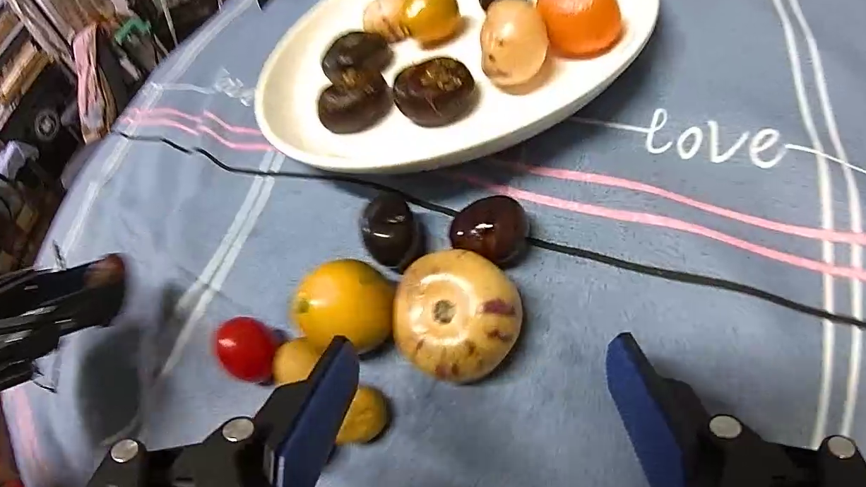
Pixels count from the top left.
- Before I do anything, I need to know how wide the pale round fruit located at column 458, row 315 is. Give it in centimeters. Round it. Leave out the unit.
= 4
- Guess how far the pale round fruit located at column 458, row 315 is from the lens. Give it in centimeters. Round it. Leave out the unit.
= 14
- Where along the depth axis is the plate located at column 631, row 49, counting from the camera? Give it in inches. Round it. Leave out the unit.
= 7
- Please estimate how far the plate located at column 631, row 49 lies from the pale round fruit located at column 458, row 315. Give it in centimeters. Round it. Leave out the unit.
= 14
